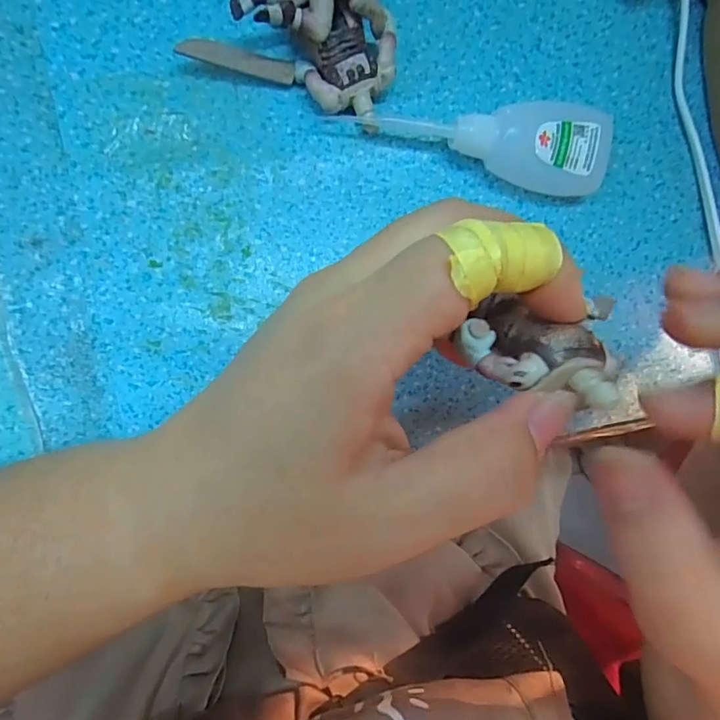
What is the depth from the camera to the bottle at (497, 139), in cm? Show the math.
Opposite edges: (326, 119), (607, 165)
Actual span parallel to the image plane: about 11.8 cm
Span in the image = sqrt((607 - 326)^2 + (165 - 119)^2) = 285 px
Focal length: about 500 px
Distance = focal length * actual span / span in the image = 500 * 11.8 / 285 = 20.7 cm
